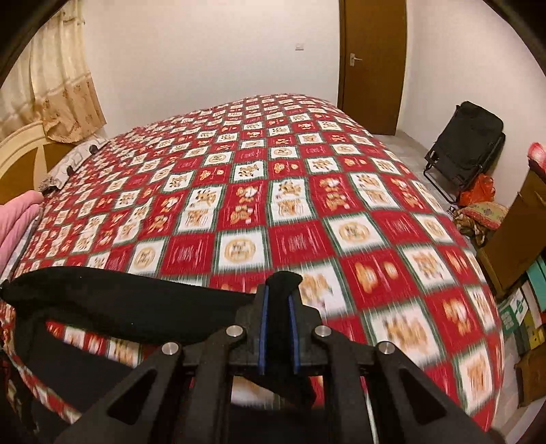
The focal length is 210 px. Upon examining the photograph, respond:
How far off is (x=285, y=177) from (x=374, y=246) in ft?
0.895

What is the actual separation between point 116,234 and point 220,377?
514 mm

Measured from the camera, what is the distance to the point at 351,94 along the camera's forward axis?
5.947ft

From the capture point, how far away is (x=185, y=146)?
2.311 ft

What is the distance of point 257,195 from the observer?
17.62 inches

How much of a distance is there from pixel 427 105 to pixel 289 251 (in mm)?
2616

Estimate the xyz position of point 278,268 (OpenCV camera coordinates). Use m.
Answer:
(0.005, 0.050, 0.314)

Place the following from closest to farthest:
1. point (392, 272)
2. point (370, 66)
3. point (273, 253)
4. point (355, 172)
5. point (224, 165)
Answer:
point (392, 272)
point (273, 253)
point (355, 172)
point (224, 165)
point (370, 66)

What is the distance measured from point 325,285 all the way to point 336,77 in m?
2.333

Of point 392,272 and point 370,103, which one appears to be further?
point 370,103

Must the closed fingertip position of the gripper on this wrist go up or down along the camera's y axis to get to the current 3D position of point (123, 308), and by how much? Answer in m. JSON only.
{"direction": "down", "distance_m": 0.026}

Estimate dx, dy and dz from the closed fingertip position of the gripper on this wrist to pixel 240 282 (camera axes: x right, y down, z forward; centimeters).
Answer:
(-5.2, 3.3, 17.2)

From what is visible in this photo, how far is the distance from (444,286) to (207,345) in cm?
33.1

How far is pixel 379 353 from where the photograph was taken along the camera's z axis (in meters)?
0.062

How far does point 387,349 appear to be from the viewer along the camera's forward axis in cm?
6.3

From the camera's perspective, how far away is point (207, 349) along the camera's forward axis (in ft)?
0.222

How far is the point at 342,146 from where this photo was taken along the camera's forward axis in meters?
0.588

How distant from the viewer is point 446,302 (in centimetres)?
21.5

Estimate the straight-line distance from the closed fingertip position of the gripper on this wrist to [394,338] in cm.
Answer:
18.0

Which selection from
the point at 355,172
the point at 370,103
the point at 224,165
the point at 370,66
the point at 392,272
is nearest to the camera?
the point at 392,272

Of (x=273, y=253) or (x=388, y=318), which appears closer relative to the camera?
(x=388, y=318)

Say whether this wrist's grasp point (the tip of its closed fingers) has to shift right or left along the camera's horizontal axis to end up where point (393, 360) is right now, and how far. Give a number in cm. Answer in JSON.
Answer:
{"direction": "right", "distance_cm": 4.2}

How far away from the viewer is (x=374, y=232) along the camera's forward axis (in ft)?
1.115

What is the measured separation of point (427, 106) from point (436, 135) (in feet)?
1.241

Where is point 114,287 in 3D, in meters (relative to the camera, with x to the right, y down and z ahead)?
(-0.151, 0.048, 0.149)

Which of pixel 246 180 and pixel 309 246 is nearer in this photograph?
pixel 309 246

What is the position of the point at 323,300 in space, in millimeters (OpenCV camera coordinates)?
(63, 86, 262)
